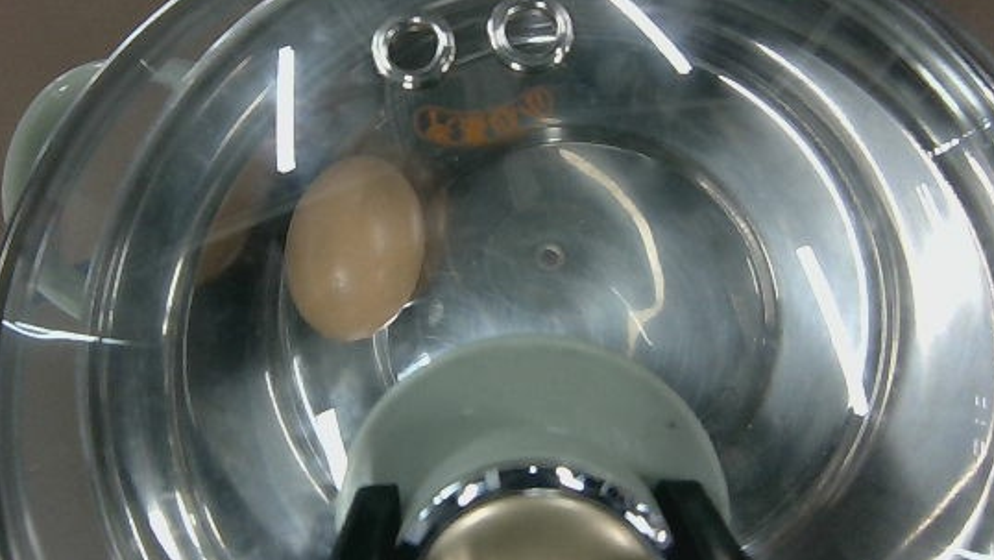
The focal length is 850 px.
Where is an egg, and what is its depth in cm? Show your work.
Location: (357, 224)
Edge pixels: (287, 248), (424, 248)
Apparent size = 424 - 287 = 137 px
Real size ≈ 3.7 cm
Depth = focal length · real size / apparent size = 850 · 3.7 / 137 = 23.0 cm
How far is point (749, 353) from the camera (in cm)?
24.4
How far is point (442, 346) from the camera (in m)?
0.24
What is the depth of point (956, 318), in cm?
19.8
